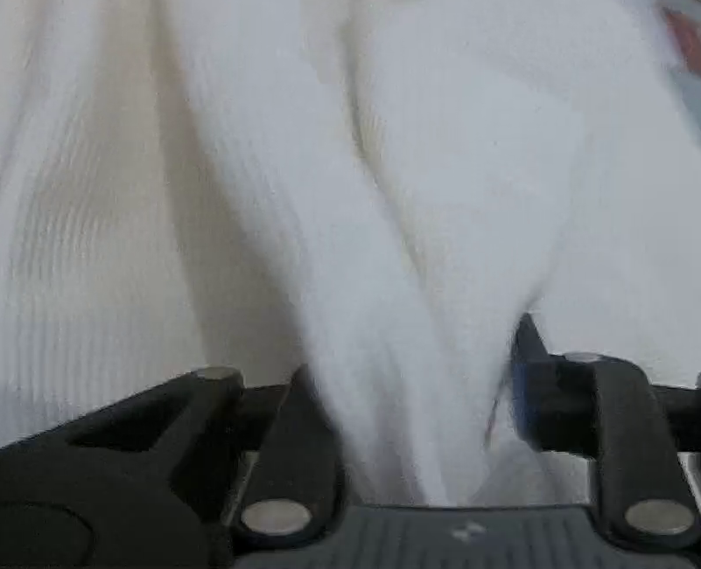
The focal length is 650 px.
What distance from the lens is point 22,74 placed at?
146 mm

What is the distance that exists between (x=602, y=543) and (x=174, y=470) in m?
0.050

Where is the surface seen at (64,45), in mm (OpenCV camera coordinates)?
(-74, -56, 146)

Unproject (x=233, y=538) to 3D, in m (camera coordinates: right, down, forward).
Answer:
(-0.014, 0.028, 0.068)

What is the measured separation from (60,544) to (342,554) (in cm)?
3.1

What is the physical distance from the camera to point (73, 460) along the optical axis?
7.7cm

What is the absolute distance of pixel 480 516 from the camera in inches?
2.64

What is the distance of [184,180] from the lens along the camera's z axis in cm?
16.6

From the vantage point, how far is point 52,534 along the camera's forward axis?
6.4 cm

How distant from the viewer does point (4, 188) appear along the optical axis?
140 millimetres

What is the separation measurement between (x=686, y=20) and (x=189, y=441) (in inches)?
20.78

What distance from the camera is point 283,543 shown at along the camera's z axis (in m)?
0.066

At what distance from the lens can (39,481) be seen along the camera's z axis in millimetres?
72

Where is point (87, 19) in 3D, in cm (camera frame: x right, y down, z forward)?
(-7.0, -6.5, 15.0)

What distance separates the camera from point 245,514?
0.230 feet
